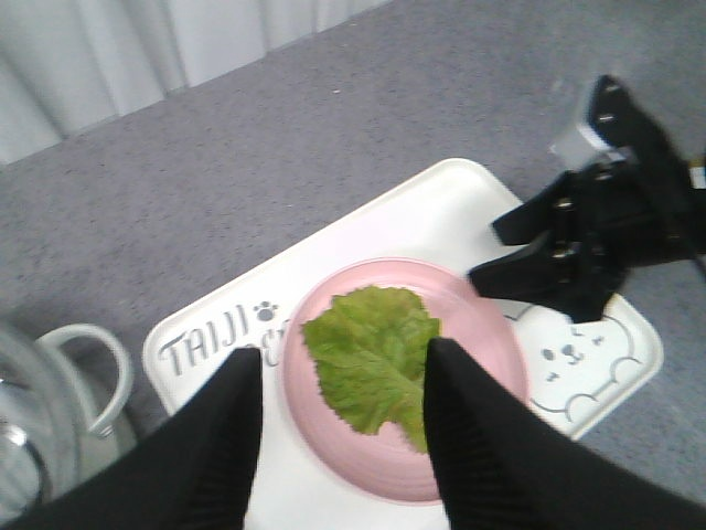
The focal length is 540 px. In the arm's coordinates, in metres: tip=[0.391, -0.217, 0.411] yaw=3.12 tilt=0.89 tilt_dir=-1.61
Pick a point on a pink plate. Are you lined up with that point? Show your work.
Pink plate: pixel (378, 463)
Going straight down, the gripper lands at: (317, 500)
Error right in the image ≈ 0.046 m
Error up in the image ≈ 0.025 m
Image right, in the arm's axes = (cos(yaw), sin(yaw)) = (cos(3.12), sin(3.12)) = (-1.000, 0.022)
Image up, in the arm's axes = (-sin(yaw), cos(yaw)) = (-0.022, -1.000)
Move = error right × image right + error up × image up = 0.046 × (-1.000, 0.022) + 0.025 × (-0.022, -1.000) = (-0.047, -0.024) m
New position = tip + move = (0.391, -0.217) + (-0.047, -0.024) = (0.344, -0.241) m
Length of the move = √((-0.047)² + (-0.024)²) = 0.053 m
Lined up (within 0.02 m)? 0.053 ≥ 0.02, so no
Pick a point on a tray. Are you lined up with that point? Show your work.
Tray: pixel (585, 367)
Going straight down, the gripper lands at: (317, 500)
Error right in the image ≈ 0.224 m
Error up in the image ≈ 0.103 m
Image right, in the arm's axes = (cos(yaw), sin(yaw)) = (cos(3.12), sin(3.12)) = (-1.000, 0.022)
Image up, in the arm's axes = (-sin(yaw), cos(yaw)) = (-0.022, -1.000)
Move = error right × image right + error up × image up = 0.224 × (-1.000, 0.022) + 0.103 × (-0.022, -1.000) = (-0.226, -0.098) m
New position = tip + move = (0.391, -0.217) + (-0.226, -0.098) = (0.165, -0.315) m
Length of the move = √((-0.226)² + (-0.098)²) = 0.246 m
Lined up (within 0.02 m)? 0.246 ≥ 0.02, so no
